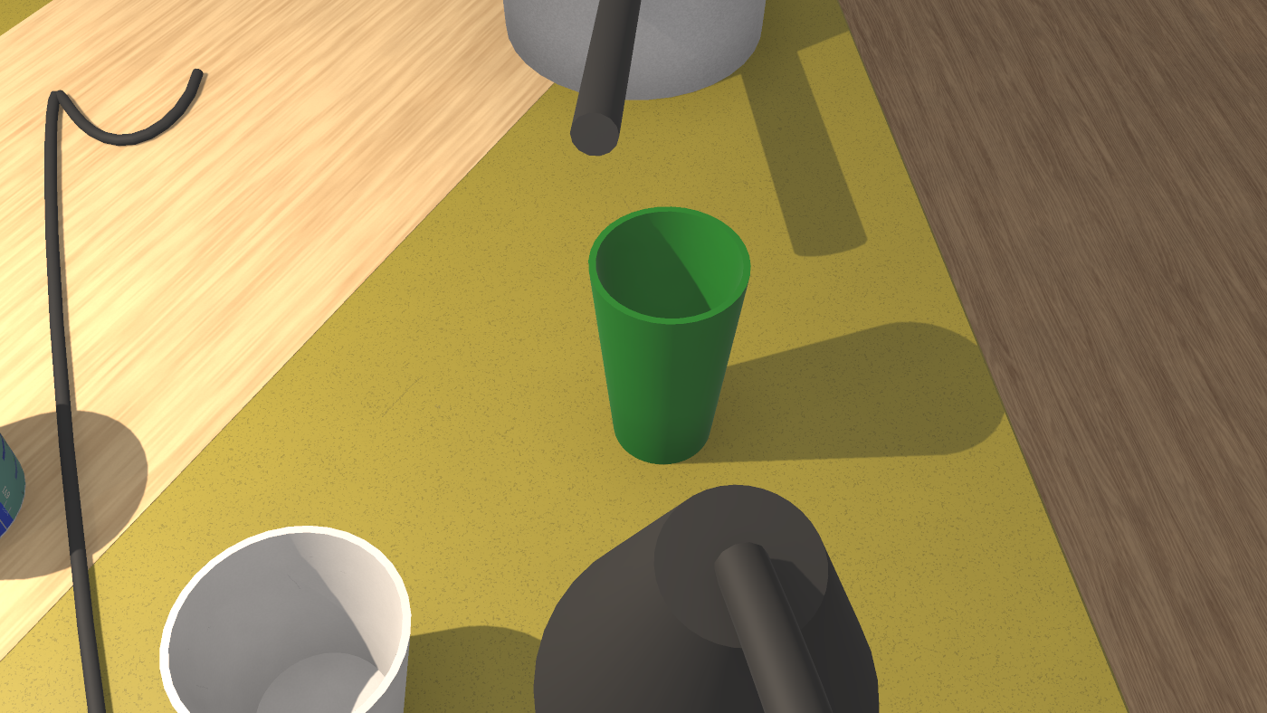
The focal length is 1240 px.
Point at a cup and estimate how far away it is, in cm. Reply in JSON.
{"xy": [660, 353], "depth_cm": 50.1}
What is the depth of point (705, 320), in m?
0.487
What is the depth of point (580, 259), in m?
0.660
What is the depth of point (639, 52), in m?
0.716
